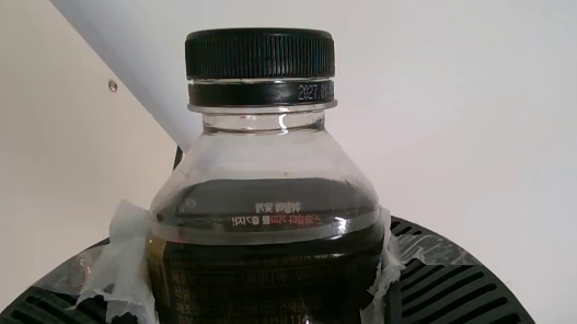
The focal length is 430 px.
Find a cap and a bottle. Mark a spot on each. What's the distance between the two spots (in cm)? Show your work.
Cap: pixel (250, 66), depth ≈ 9.3 cm
Bottle: pixel (265, 243), depth ≈ 8.8 cm
Difference in the image plane ≈ 3.8 cm
Depth difference = 9.3 - 8.8 = 0.5 cm
Straight-line distance = √(difference in the image plane² + depth difference²) = √(3.8² + 0.5²) = 3.8 cm
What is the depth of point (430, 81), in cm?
53.4
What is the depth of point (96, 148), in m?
0.499
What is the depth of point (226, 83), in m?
0.095
